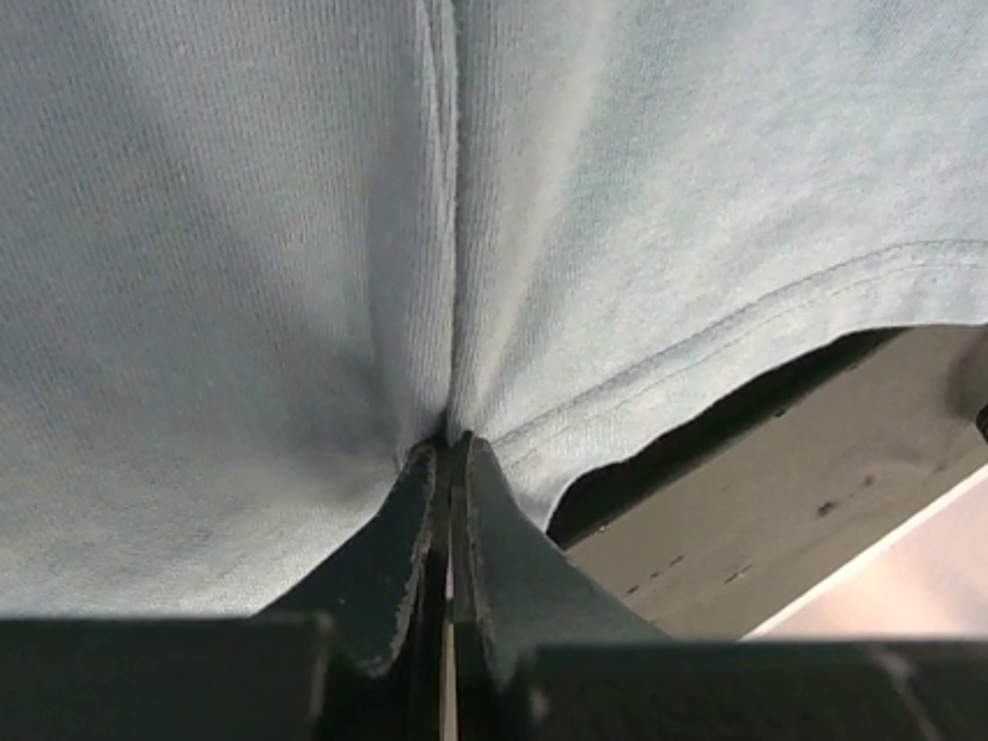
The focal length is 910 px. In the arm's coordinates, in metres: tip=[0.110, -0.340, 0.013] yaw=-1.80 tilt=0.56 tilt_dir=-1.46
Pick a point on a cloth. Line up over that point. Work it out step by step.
Cloth: at (186, 149)
Going straight down, the gripper lands at: (445, 458)
Gap right in the image ~ -0.031 m
Gap up in the image ~ 0.065 m
Image right, in the arm's axes = (cos(yaw), sin(yaw)) = (cos(-1.80), sin(-1.80)) = (-0.227, -0.974)
Image up, in the arm's axes = (-sin(yaw), cos(yaw)) = (0.974, -0.227)
Move = gap right * image right + gap up * image up = -0.031 * (-0.227, -0.974) + 0.065 * (0.974, -0.227) = (0.070, 0.015) m
New position = tip + move = (0.110, -0.340) + (0.070, 0.015) = (0.180, -0.325) m
Distance to move = sqrt(0.070**2 + 0.015**2) = 0.072 m
Lined up before moving (within 0.02 m)? 0.072 >= 0.02, so no
